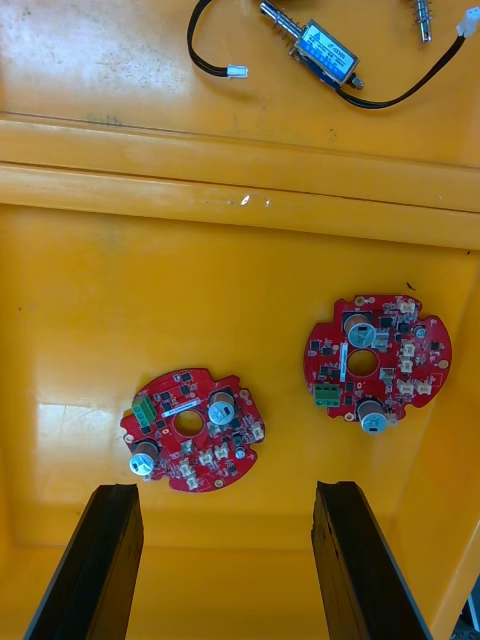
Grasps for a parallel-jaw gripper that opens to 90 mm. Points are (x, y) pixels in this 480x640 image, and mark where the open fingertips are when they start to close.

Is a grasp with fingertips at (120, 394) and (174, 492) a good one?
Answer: Yes

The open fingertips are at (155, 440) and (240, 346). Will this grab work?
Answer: No

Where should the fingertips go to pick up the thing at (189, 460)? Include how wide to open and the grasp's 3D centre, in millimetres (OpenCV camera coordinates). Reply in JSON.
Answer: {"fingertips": [[147, 377], [154, 486]], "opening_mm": 89, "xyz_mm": [-53, 84, 263]}

